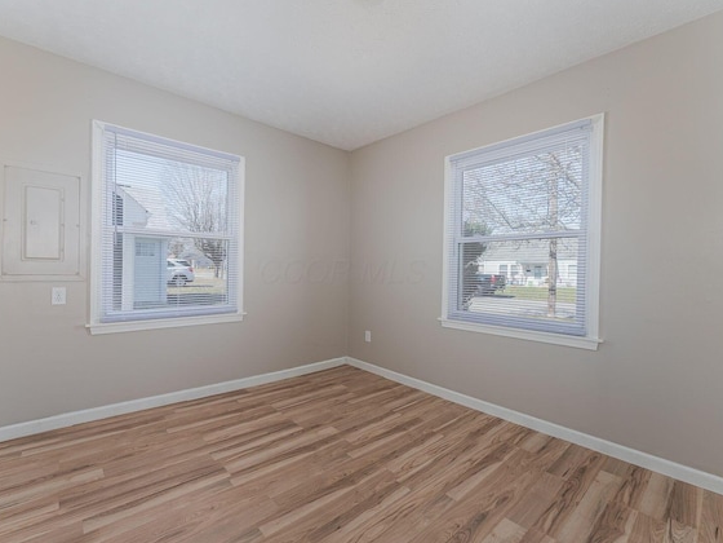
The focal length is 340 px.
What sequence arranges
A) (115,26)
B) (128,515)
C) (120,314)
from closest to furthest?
(128,515)
(115,26)
(120,314)

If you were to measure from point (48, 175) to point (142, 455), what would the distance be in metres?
2.10

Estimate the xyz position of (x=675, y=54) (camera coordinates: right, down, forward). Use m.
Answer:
(1.93, -1.33, 2.23)

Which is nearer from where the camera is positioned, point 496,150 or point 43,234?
point 43,234

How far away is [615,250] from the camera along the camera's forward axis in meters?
2.44

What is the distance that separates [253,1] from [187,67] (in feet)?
3.08

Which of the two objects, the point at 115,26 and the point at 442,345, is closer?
the point at 115,26

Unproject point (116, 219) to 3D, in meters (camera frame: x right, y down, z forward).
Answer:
(-2.01, -0.43, 2.70)

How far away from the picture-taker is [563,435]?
265cm

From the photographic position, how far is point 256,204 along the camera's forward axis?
3540 millimetres

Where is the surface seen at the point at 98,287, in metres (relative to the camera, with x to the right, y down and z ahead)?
(-2.08, 0.13, 2.59)

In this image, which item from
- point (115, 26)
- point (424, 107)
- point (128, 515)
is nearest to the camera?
point (128, 515)

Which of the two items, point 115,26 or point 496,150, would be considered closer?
point 115,26

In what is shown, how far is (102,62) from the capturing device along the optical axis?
249 cm

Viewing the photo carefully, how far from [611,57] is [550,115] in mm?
461

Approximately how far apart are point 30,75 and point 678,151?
14.2ft

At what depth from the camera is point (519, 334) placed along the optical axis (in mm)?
2905

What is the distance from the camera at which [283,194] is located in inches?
148

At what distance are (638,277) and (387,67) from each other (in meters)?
2.27

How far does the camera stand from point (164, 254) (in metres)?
2.97

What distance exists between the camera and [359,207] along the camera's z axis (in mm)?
4281

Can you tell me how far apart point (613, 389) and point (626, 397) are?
8 centimetres

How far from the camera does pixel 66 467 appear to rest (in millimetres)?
2006
